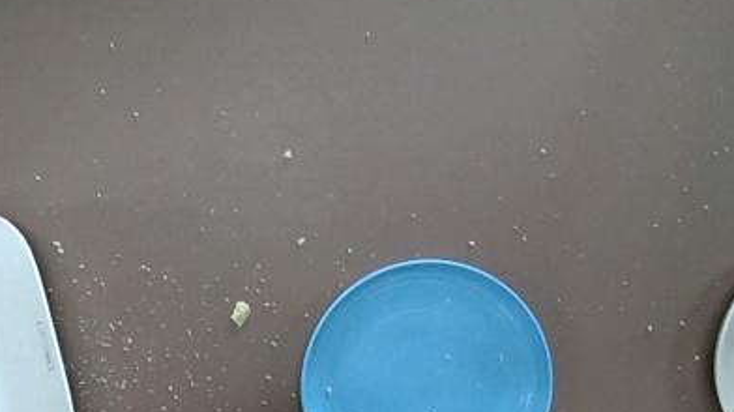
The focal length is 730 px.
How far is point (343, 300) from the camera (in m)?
0.564
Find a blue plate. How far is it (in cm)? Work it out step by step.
Pixel: (427, 381)
Edge pixels: (302, 384), (551, 384)
Size in pixels = 551 - 302 = 249 px
Physical size ≈ 19.6 cm
Depth = focal length × physical size / size in pixels = 730 × 19.6 / 249 = 57.5 cm
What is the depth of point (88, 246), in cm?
58.3
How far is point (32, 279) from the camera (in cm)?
55.6
